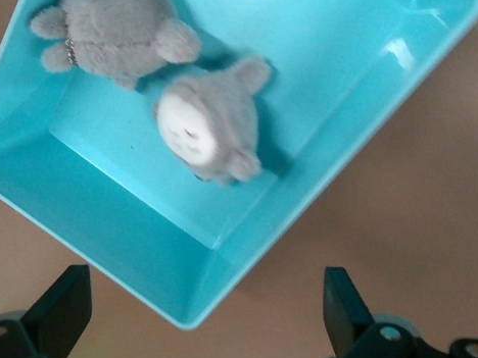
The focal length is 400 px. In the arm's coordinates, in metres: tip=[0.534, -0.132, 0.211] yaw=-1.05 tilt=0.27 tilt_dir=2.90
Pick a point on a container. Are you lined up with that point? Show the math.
Container: at (311, 24)
Spot straight below the gripper: (256, 162)
Offset right in the picture ≈ 0.038 m
Offset up in the picture ≈ 0.105 m
Picture right, in the arm's axes = (cos(yaw), sin(yaw)) = (cos(-1.05), sin(-1.05)) = (0.498, -0.867)
Picture up, in the arm's axes = (-sin(yaw), cos(yaw)) = (0.867, 0.498)
Move = offset right × picture right + offset up × picture up = 0.038 × (0.498, -0.867) + 0.105 × (0.867, 0.498) = (0.110, 0.019) m
Goal = tip + move = (0.534, -0.132) + (0.110, 0.019) = (0.644, -0.113) m
Distance to move = √(0.110² + 0.019²) = 0.112 m
Lined up (within 0.02 m)? 0.112 ≥ 0.02, so no
